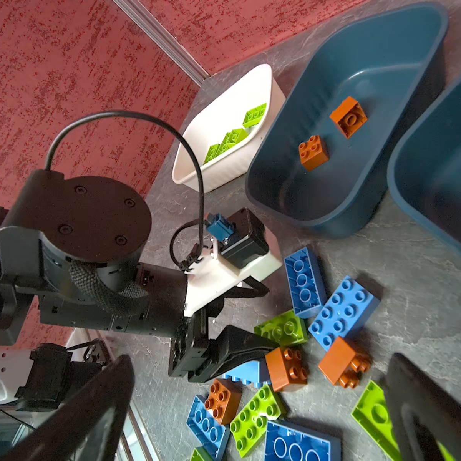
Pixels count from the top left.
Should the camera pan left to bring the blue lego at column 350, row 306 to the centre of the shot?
No.
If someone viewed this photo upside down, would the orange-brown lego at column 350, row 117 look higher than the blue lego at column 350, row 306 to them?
No.
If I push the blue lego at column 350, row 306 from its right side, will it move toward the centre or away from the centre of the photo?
Toward the centre.
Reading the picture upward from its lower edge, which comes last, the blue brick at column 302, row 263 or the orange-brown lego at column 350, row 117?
The orange-brown lego.
